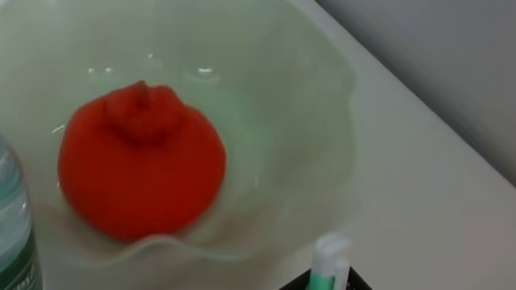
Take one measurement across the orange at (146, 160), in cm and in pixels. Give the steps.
True size ≈ 8.3 cm
Edges: (66, 201), (213, 127)
Size in pixels = sqrt((213 - 66)^2 + (201 - 127)^2) = 165 px
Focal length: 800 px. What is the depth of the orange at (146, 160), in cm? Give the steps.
Depth = focal length * true size / size in pixels = 800 * 8.3 / 165 = 40.2 cm
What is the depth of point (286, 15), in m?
0.479
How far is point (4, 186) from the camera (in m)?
0.302
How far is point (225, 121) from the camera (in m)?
0.487
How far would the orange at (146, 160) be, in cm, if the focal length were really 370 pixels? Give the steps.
Depth = focal length * true size / size in pixels = 370 * 8.3 / 165 = 18.6 cm
